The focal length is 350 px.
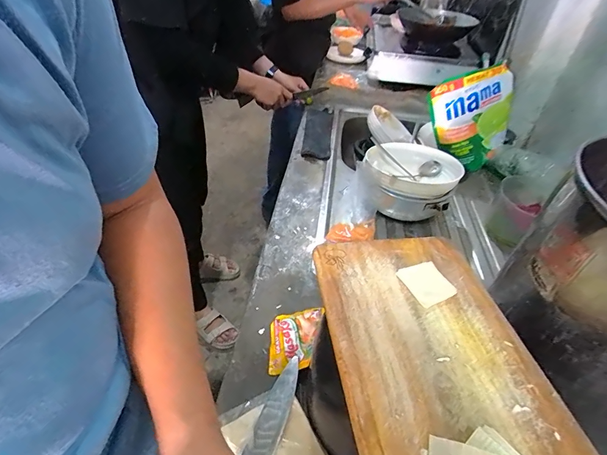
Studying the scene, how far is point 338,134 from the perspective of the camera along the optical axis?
40.95 inches

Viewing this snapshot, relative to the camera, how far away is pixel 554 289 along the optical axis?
353mm

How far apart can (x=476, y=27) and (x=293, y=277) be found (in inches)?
53.63

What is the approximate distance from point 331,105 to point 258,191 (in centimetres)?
101.2

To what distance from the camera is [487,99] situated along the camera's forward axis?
850 mm

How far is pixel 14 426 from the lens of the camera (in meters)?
0.189

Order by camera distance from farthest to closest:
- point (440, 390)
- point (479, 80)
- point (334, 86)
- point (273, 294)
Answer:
point (334, 86)
point (479, 80)
point (273, 294)
point (440, 390)

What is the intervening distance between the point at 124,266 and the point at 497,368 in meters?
0.336

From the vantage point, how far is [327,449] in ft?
1.266

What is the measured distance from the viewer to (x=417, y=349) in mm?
328

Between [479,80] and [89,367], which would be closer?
[89,367]

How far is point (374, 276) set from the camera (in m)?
0.392

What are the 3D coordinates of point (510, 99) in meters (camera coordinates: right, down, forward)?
(0.495, -0.306, 0.849)

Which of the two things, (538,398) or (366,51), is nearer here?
(538,398)

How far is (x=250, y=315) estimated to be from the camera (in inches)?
21.04

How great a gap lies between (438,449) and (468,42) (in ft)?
5.399

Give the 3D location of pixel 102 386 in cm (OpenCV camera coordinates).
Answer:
(-13.6, 10.8, 24.1)

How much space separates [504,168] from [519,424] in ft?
2.293

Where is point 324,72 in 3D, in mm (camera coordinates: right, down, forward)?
(88, -648, 1480)

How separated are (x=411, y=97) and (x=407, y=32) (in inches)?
10.78

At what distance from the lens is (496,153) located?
866mm

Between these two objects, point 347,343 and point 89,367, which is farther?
point 347,343

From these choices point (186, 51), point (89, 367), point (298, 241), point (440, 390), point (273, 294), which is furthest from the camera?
point (186, 51)
